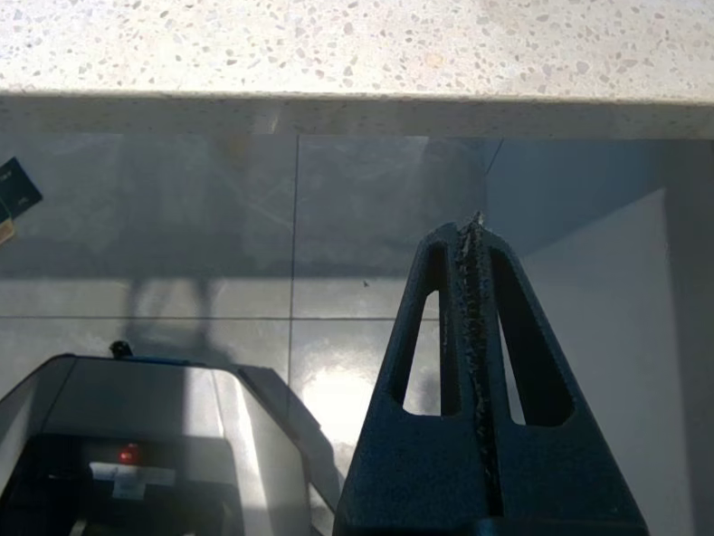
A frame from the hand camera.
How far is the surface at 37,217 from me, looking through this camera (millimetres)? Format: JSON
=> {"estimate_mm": 1115}
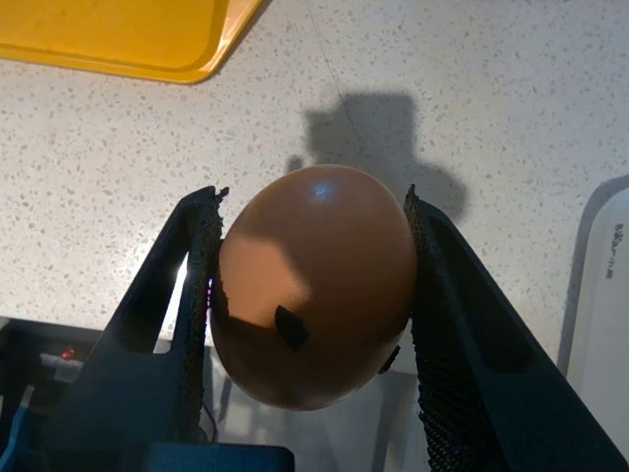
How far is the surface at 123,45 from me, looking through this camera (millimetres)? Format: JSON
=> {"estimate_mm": 321}
